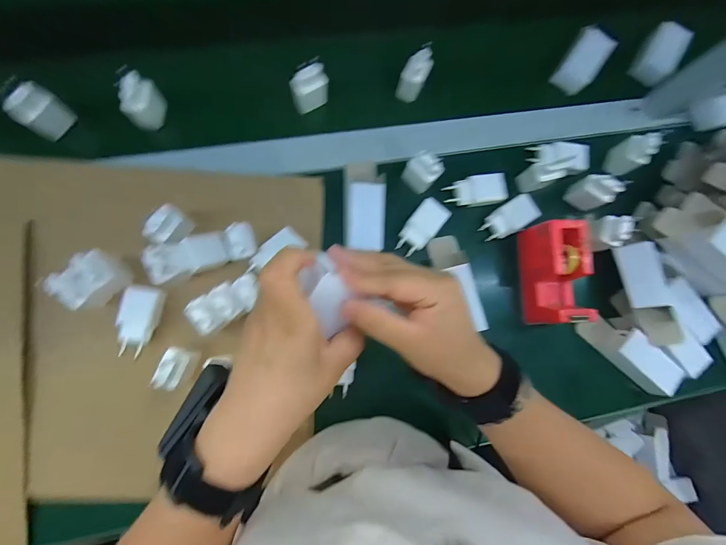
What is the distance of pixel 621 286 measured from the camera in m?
0.477

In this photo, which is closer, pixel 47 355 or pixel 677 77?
pixel 47 355

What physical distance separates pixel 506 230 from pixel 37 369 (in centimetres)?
61.2

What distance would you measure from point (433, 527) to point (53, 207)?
600mm

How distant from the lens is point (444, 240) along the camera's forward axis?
1.569 ft

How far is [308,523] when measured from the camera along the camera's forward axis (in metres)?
0.216

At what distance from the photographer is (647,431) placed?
2.563 ft

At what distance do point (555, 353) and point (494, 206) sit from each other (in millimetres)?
223

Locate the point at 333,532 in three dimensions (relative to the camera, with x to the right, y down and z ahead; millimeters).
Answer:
(-17, 151, 203)

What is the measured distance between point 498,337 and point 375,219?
25.0cm

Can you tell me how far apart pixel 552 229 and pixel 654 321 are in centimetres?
19.4

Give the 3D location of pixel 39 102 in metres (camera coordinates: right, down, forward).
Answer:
(-0.390, -0.205, 0.420)

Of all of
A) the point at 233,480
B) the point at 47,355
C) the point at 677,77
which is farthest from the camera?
the point at 677,77

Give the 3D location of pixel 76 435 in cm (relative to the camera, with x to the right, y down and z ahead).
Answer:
(-36.1, 20.5, 44.0)

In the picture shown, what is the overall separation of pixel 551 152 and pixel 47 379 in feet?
2.379

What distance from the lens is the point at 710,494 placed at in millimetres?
709

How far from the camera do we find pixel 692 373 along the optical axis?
1.514 feet

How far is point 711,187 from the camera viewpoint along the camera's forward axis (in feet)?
1.550

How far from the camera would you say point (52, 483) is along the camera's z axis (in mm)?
415

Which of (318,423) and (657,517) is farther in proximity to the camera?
(318,423)

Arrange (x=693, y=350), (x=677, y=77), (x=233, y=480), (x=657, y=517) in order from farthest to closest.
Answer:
(x=677, y=77), (x=693, y=350), (x=657, y=517), (x=233, y=480)

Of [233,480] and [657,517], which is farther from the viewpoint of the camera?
[657,517]

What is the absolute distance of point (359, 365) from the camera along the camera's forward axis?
0.466m
